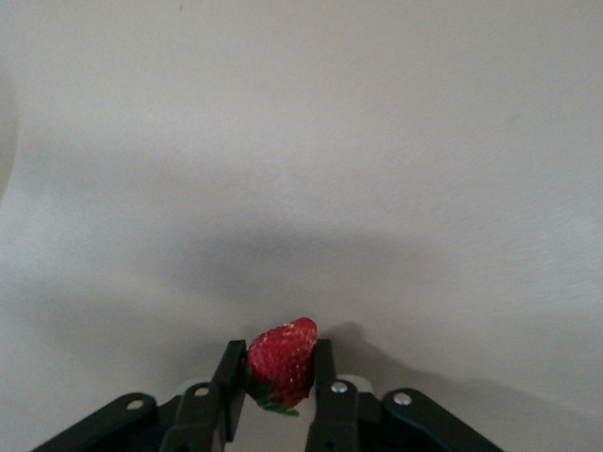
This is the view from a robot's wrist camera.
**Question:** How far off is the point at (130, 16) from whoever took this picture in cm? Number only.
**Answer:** 23.7

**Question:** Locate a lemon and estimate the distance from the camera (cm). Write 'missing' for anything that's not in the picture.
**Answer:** missing

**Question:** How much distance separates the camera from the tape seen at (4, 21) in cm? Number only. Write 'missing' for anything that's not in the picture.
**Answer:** missing

